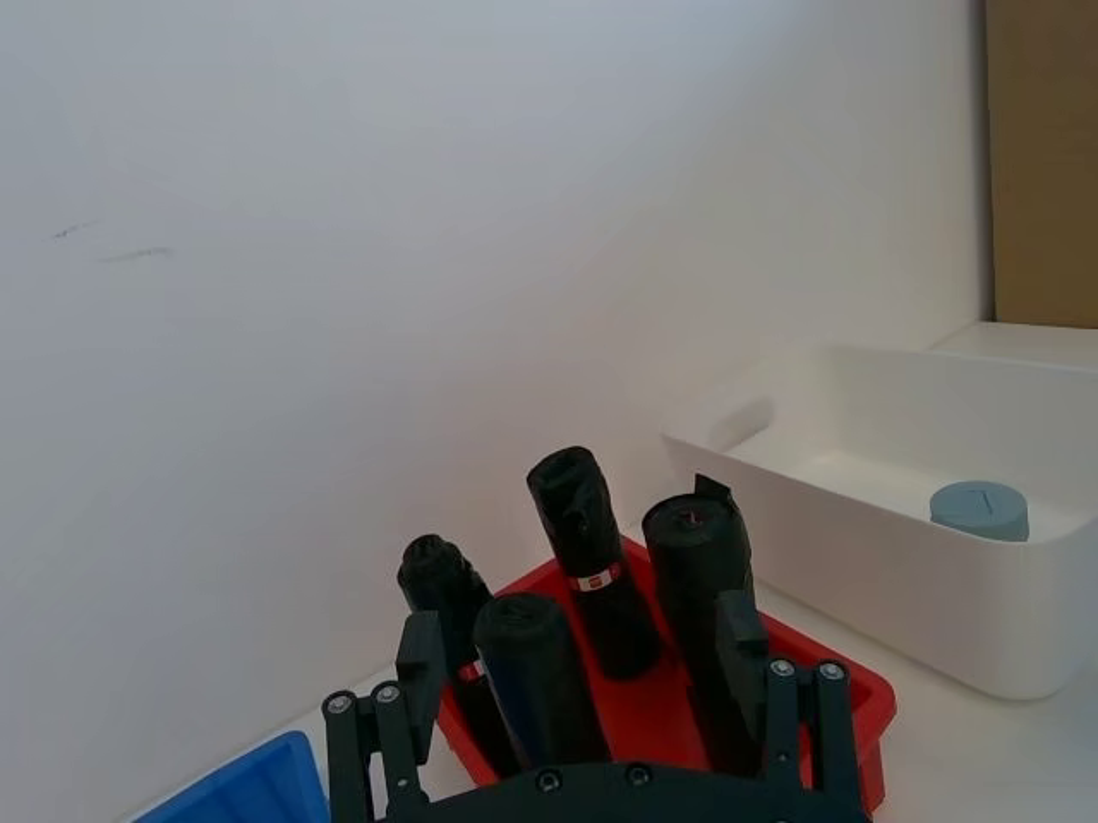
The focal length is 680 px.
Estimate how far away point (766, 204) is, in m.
0.646
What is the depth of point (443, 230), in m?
0.502
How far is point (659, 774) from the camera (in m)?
0.120
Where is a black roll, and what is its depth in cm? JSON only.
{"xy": [567, 484], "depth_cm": 39.0}
